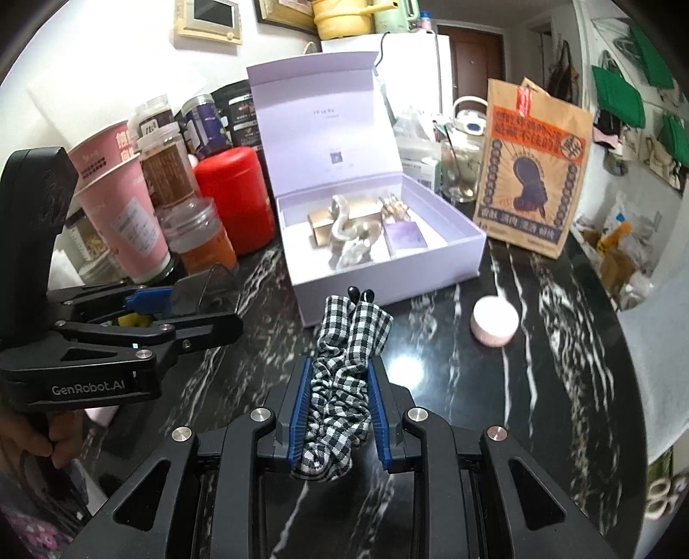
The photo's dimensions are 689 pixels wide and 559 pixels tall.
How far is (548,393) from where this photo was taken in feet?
0.582

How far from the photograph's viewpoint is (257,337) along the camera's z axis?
0.274 m

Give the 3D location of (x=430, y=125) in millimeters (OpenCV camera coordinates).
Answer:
(196, -361, 460)

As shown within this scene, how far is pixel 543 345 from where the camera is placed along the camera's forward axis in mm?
214

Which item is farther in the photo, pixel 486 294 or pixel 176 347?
pixel 486 294

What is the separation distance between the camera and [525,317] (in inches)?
9.58

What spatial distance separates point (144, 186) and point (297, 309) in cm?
22.4

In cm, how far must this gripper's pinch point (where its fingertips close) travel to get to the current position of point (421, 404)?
11.3

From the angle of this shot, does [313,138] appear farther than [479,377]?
Yes

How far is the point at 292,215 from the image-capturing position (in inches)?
16.33

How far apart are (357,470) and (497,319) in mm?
186

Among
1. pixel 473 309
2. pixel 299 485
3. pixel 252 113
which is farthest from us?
pixel 252 113

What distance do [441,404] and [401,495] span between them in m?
0.083

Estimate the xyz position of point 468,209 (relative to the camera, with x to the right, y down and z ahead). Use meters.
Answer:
(0.234, -0.153, 0.422)

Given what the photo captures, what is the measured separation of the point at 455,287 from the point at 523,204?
0.168m

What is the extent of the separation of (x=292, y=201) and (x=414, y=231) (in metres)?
0.196

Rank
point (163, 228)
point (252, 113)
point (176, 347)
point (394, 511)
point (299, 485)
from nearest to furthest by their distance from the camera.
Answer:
point (176, 347)
point (394, 511)
point (299, 485)
point (163, 228)
point (252, 113)

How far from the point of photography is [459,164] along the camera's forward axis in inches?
17.37

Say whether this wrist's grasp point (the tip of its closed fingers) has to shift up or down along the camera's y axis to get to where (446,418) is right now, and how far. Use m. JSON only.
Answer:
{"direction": "down", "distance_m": 0.065}

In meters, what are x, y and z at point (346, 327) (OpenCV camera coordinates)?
(0.003, 0.016, 0.128)

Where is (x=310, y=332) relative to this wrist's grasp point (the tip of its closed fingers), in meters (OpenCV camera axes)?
(-0.031, 0.004, 0.142)

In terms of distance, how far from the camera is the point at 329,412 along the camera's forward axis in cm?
10.2

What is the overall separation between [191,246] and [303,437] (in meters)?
0.281

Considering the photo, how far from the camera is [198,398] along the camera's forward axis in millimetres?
224

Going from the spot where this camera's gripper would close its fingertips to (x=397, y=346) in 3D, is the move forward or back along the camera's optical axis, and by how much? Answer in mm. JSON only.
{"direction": "forward", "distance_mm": 116}

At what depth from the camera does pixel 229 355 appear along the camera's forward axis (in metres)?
0.259

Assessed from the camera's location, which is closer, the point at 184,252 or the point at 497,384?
the point at 497,384
